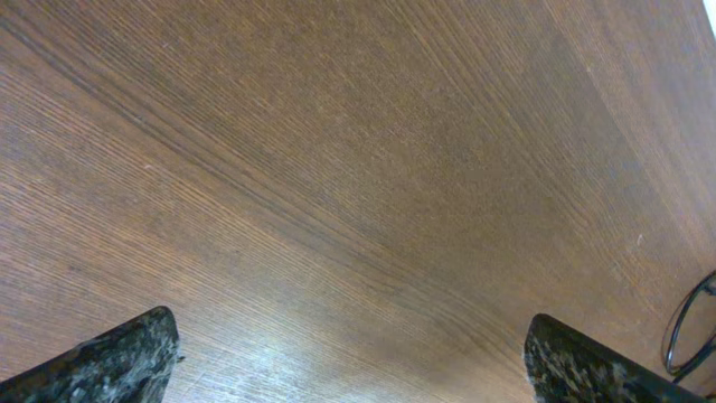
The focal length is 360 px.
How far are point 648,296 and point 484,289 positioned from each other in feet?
0.97

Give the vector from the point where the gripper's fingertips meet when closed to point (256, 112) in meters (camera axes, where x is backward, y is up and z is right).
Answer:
(-0.144, 0.093, -0.067)

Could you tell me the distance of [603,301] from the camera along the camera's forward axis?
452mm

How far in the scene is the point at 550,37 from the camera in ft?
1.02

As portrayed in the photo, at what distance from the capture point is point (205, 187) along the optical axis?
9.45 inches

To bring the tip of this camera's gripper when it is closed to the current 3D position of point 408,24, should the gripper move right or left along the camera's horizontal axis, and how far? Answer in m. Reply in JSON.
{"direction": "right", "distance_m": 0.037}

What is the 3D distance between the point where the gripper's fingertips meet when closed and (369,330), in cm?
24.5

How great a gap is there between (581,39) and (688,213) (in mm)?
314

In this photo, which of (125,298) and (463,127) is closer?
(125,298)

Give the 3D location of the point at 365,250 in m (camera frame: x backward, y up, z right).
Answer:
(-0.300, -0.039, 0.005)

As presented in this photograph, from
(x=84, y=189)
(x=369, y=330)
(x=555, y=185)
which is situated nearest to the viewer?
(x=84, y=189)

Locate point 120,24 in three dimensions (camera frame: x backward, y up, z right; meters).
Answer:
(-0.199, 0.099, -0.133)

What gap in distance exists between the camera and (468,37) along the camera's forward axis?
11.06 inches

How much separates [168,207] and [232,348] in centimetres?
12.2

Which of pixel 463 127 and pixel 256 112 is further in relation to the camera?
pixel 463 127

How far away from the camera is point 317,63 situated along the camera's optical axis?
0.24 metres

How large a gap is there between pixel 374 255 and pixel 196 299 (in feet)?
0.46

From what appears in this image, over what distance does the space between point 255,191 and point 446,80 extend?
6.66 inches

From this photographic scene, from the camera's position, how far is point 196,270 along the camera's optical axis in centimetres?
25.3

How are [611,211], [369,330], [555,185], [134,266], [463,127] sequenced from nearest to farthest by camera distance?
[134,266] → [463,127] → [369,330] → [555,185] → [611,211]

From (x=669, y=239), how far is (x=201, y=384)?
567 millimetres

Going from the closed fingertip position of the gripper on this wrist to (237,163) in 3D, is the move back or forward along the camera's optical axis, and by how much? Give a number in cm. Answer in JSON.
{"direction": "forward", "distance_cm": 14.9}

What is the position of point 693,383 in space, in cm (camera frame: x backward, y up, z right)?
(-62.2, -31.2, 57.6)

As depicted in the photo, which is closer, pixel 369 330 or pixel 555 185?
pixel 369 330

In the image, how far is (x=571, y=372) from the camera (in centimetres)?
7.8

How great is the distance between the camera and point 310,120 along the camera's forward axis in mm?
254

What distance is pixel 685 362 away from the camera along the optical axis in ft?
1.93
